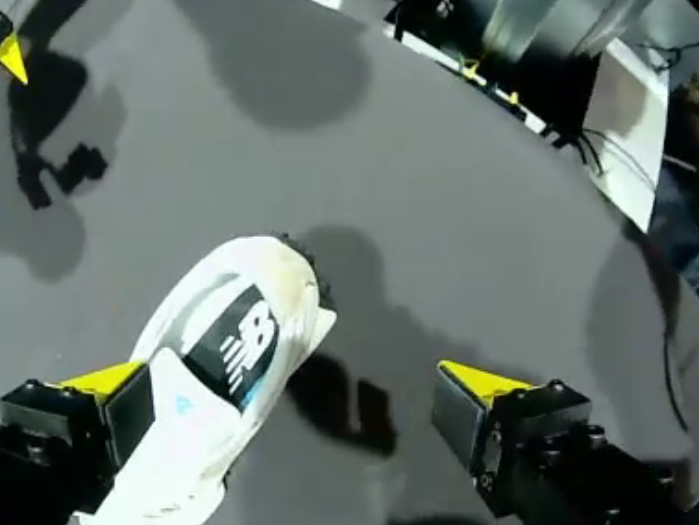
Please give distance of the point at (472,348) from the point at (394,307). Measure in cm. 7.2 centimeters or so.
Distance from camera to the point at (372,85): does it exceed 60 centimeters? no
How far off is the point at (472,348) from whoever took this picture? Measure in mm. I'd estimate 295 millimeters.
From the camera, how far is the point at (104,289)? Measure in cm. Somewhere near 27.6 centimeters.
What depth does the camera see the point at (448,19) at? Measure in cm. I'd estimate 65.4 centimeters.
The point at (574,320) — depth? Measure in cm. I'd estimate 30.6 centimeters.
